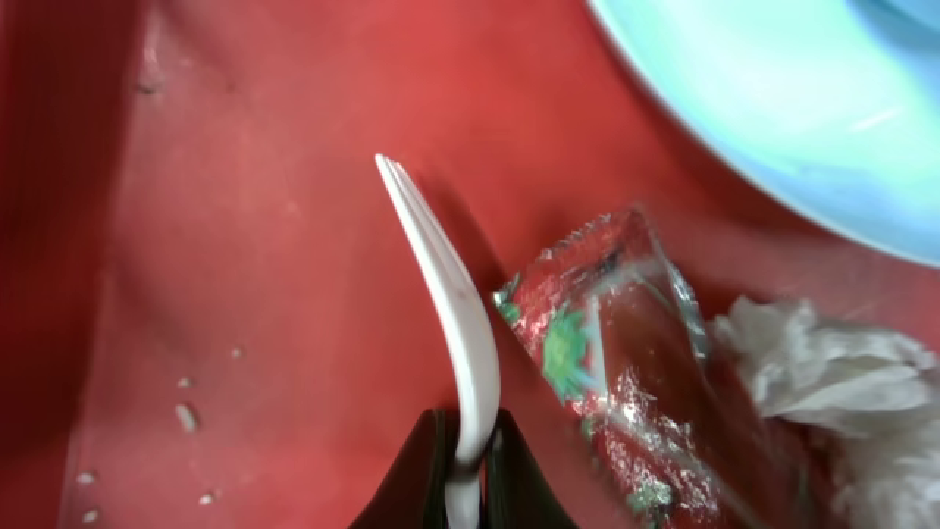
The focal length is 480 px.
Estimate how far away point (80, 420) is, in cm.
9.6
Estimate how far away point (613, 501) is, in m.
0.103
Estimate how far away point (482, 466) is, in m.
0.086
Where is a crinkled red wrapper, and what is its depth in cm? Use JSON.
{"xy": [713, 469], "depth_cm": 7.7}
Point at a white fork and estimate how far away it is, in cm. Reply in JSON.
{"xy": [458, 303], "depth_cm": 9.4}
